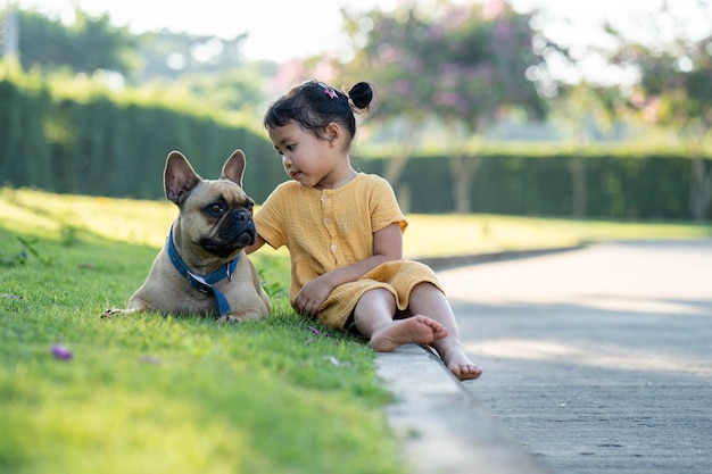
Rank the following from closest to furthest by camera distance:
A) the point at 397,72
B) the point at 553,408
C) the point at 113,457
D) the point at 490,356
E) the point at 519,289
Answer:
the point at 113,457, the point at 553,408, the point at 490,356, the point at 519,289, the point at 397,72

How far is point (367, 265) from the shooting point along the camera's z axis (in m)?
4.88

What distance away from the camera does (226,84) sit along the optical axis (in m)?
63.0

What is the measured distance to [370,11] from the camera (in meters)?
30.0

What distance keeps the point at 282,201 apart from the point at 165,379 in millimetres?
2361

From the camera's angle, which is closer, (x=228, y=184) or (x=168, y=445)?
(x=168, y=445)

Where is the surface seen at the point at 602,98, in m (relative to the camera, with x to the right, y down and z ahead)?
(8.26, -4.66, 32.41)

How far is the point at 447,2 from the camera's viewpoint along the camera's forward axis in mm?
30578

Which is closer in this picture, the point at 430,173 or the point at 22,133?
the point at 22,133

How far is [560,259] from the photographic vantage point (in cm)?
1598

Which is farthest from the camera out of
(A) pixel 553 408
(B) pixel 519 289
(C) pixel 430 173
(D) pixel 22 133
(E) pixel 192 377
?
(C) pixel 430 173

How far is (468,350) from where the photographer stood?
259 inches

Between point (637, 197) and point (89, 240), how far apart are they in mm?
26627

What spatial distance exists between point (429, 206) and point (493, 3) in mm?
7792

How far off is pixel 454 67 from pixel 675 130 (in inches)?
382

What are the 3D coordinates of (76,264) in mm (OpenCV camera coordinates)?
(-2227, 218, 7703)

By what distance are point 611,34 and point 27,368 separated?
32358 millimetres

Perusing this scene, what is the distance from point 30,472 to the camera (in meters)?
2.04

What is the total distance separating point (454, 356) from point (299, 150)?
1319 mm

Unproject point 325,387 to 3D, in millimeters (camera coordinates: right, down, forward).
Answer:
(-98, 490, 3154)

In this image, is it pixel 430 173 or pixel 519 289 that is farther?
pixel 430 173

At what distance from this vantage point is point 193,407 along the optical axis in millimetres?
2566

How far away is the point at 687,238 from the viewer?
2300cm
